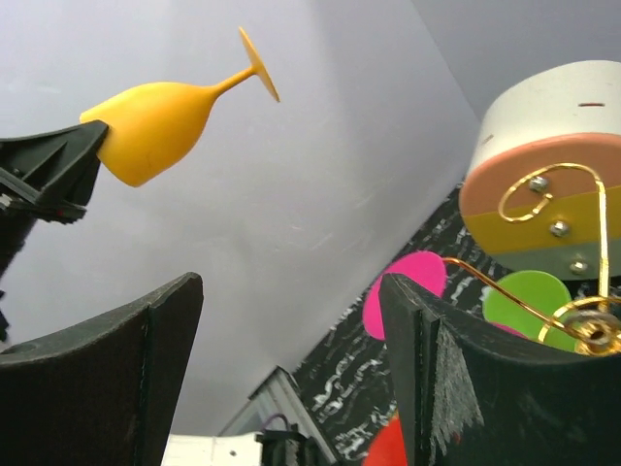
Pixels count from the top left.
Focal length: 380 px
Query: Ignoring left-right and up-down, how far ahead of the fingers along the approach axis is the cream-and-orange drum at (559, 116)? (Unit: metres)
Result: 0.282
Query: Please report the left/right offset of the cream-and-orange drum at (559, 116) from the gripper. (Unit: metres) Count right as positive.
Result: +0.288
